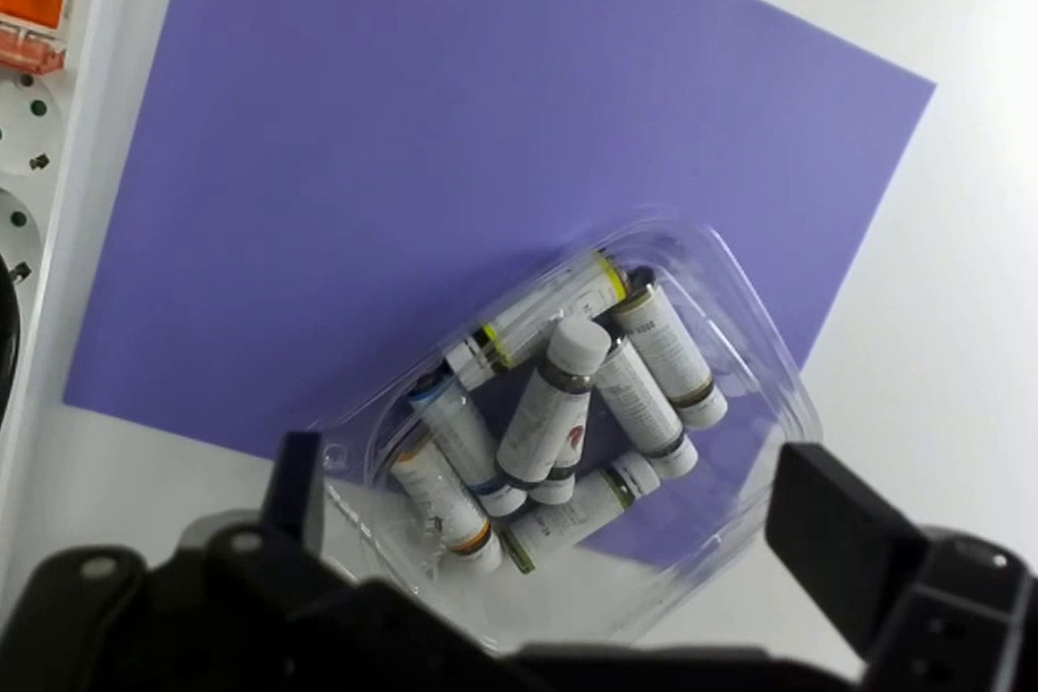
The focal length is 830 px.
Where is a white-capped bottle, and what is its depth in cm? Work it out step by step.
Position in the image: (544, 531)
Endpoints: (508, 554), (651, 466)
Span in pixels = √((651 - 508)² + (554 - 466)²) = 168 px
True span ≈ 7.9 cm
Depth = focal length · true span / span in pixels = 830 · 7.9 / 168 = 39.0 cm
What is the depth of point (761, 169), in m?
0.378
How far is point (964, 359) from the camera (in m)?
0.426
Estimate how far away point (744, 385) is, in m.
0.402
